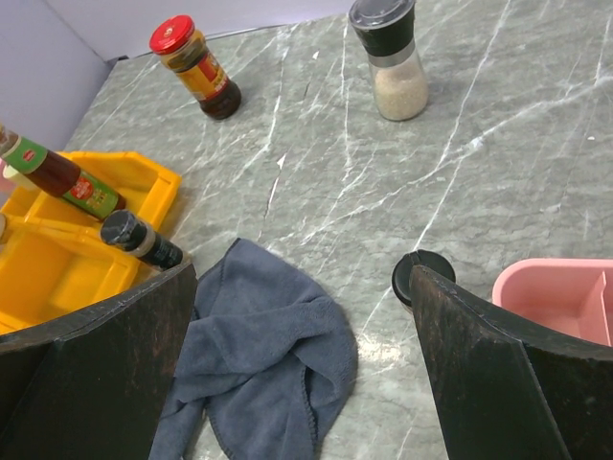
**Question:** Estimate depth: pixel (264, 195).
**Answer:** 18.7 inches

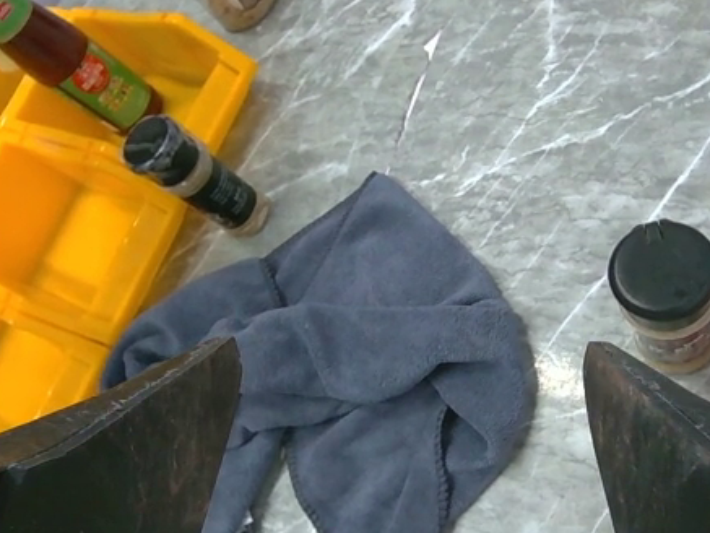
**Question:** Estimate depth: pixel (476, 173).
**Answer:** 16.2 inches

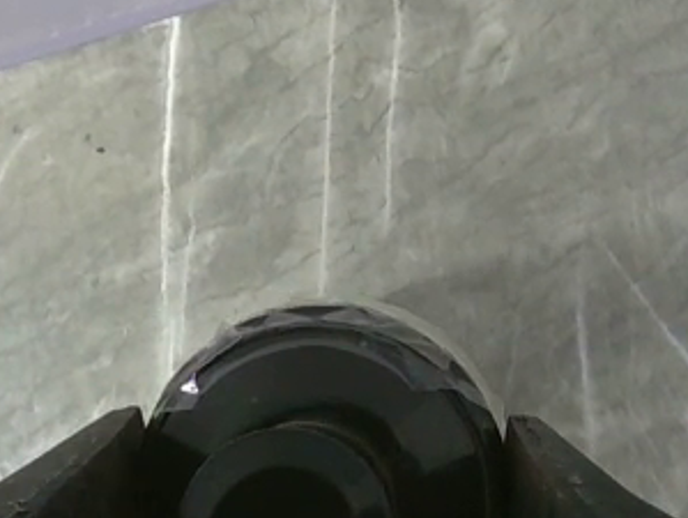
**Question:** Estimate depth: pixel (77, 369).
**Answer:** 9.8 inches

